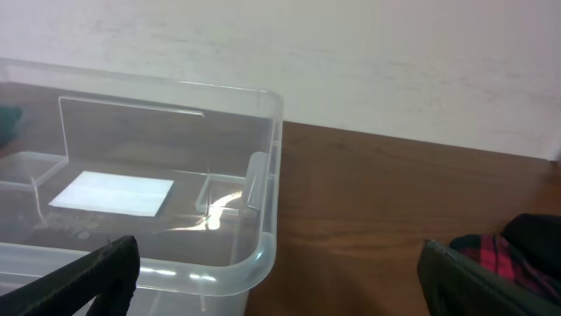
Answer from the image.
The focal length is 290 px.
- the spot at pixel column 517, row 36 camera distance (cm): 50
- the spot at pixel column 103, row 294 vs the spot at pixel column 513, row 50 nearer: spot at pixel column 103, row 294
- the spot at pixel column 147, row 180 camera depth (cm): 37
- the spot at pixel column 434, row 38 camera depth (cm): 51
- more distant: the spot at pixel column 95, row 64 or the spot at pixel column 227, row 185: spot at pixel column 95, row 64
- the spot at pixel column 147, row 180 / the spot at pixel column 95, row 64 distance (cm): 37
